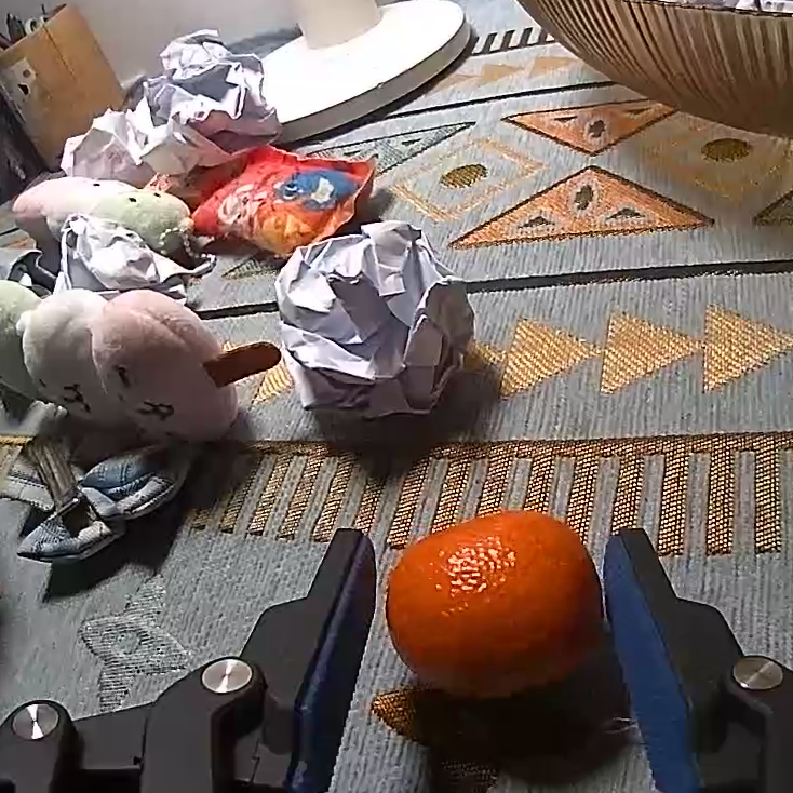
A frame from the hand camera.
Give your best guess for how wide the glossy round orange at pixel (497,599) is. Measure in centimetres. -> about 3.6 cm
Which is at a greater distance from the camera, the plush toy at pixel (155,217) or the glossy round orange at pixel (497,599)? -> the plush toy
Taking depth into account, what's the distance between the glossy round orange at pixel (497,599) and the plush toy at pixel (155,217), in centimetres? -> about 22.4 cm
